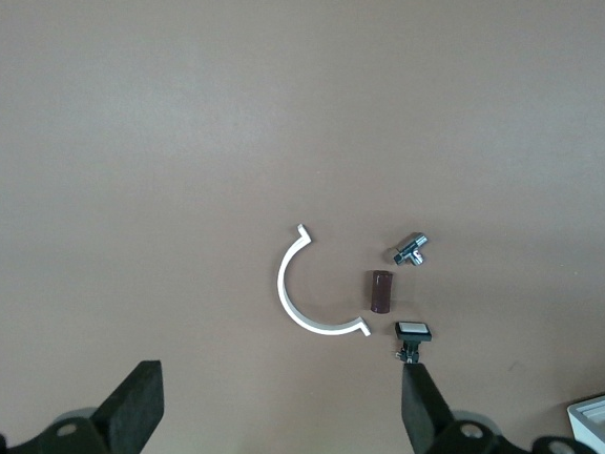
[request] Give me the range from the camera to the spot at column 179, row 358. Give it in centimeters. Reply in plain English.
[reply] The distance from the camera to the spot at column 179, row 358 is 66.5 centimeters.
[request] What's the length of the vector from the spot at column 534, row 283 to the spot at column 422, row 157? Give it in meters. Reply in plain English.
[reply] Straight-line distance, the spot at column 534, row 283 to the spot at column 422, row 157: 0.265 meters.
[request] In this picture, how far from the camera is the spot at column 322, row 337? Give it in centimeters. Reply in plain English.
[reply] The distance from the camera to the spot at column 322, row 337 is 65.1 centimeters.
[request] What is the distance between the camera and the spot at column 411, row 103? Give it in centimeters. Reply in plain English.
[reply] Relative to the camera, the spot at column 411, row 103 sits at a depth of 59.2 centimeters.
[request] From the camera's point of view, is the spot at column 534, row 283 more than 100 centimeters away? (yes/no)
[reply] No
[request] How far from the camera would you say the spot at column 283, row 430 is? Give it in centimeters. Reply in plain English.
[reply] The spot at column 283, row 430 sits 67.7 centimeters from the camera.
